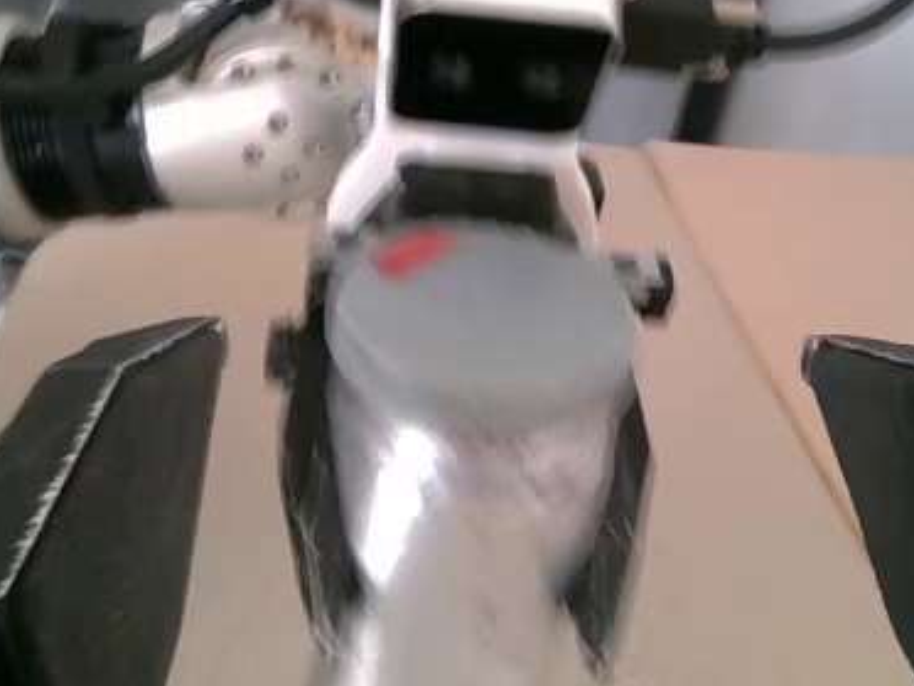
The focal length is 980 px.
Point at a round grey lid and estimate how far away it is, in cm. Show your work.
Location: (492, 320)
Endpoints: (330, 301), (635, 342)
Size in the image = √((635 - 330)² + (342 - 301)²) = 308 px
True size ≈ 4.8 cm
Depth = focal length · true size / size in the image = 980 · 4.8 / 308 = 15.3 cm
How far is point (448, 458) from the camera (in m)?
0.142
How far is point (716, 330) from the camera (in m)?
0.532
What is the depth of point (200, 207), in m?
0.284
